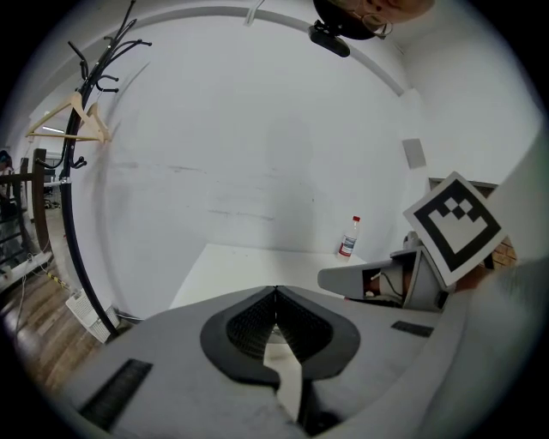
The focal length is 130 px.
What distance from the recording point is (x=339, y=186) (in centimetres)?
60.5

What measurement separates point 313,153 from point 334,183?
0.18 meters

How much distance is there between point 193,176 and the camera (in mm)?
461

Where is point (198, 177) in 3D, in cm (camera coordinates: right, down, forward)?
(-30.6, -17.0, 46.7)

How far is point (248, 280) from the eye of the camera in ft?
1.14

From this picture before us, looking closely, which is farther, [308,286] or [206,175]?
[206,175]

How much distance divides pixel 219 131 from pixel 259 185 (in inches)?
11.16

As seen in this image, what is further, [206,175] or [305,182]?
[305,182]

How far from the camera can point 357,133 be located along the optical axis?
1.866 ft

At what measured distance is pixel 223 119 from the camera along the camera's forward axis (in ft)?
1.44

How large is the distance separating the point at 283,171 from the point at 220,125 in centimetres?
32.7

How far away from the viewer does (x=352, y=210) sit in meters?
0.65

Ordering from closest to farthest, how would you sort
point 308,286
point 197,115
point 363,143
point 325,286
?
1. point 325,286
2. point 308,286
3. point 197,115
4. point 363,143

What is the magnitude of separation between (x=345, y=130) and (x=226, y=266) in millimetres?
827

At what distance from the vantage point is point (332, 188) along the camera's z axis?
1.962 ft

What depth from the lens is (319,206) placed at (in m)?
0.60

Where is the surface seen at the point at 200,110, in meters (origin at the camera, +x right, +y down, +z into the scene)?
(-0.312, -0.460, 0.405)
